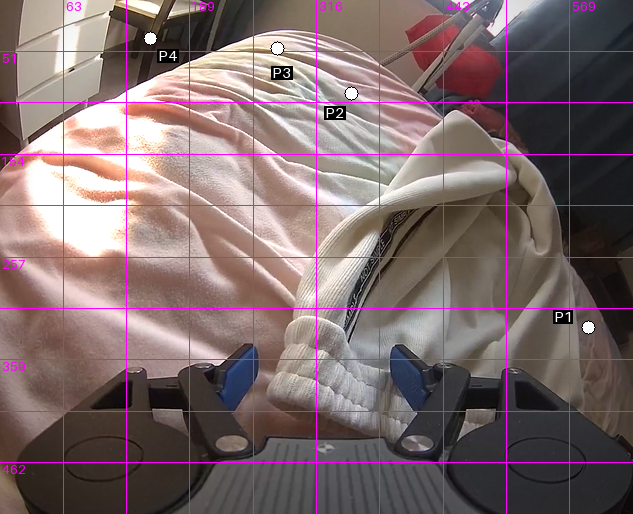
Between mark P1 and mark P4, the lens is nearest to mark P1.
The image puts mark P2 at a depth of 39.1 cm.
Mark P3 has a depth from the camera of 39.1 cm.
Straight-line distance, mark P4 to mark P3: 86.3 cm.
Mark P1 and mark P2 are 76.3 cm apart.
